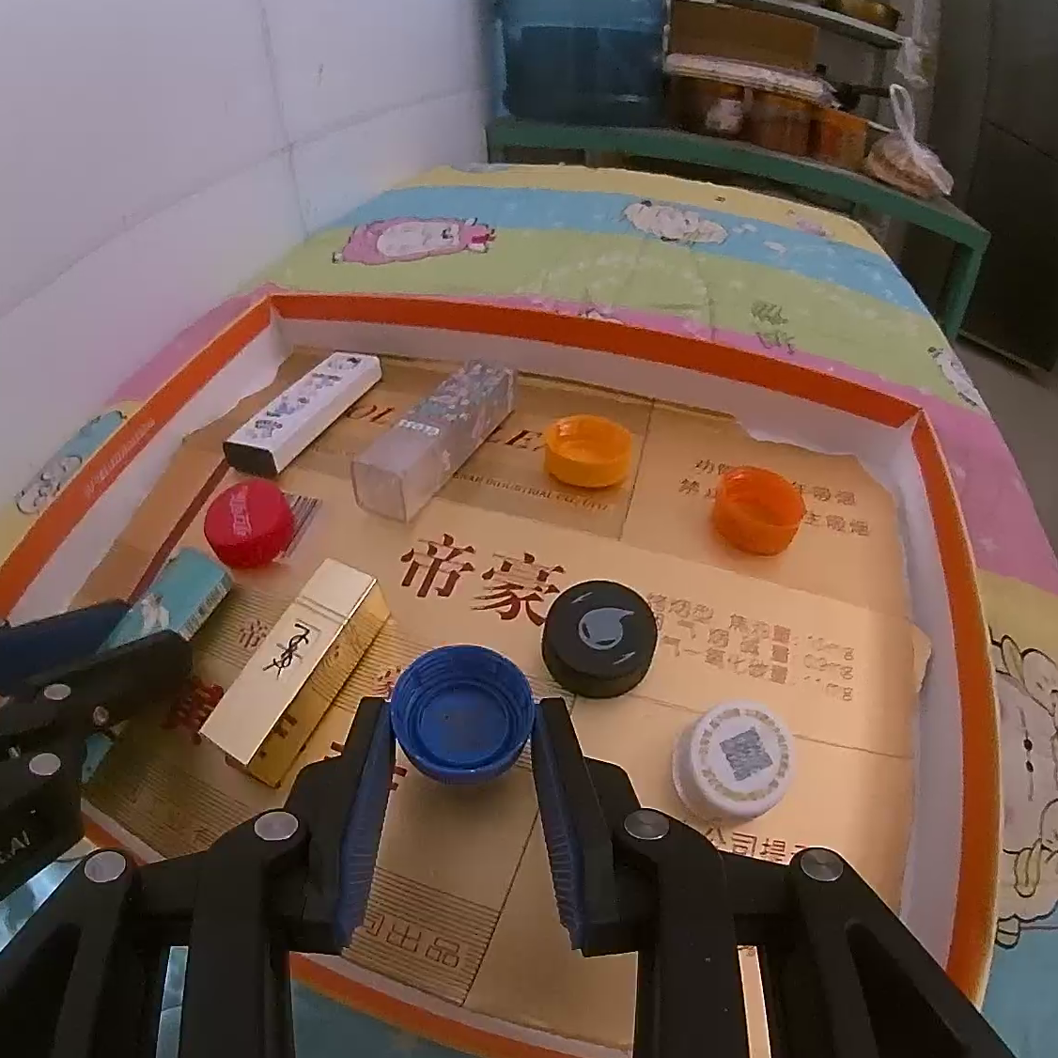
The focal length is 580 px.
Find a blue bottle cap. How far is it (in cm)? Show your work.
Pixel: (464, 716)
Edges: (462, 645), (462, 784)
Apparent size = 784 - 645 = 139 px
Actual size: about 3.0 cm
Distance = focal length * actual size / apparent size = 580 * 3.0 / 139 = 12.5 cm
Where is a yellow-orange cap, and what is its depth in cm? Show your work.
Pixel: (589, 451)
Edges: (543, 452), (632, 452)
Apparent size = 632 - 543 = 89 px
Actual size: about 3.0 cm
Distance = focal length * actual size / apparent size = 580 * 3.0 / 89 = 19.6 cm
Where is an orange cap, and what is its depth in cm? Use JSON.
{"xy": [756, 507], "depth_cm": 17.1}
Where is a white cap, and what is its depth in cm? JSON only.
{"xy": [737, 756], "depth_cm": 12.0}
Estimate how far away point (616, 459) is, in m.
0.18
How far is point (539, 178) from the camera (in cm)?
47.7
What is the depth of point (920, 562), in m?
0.15
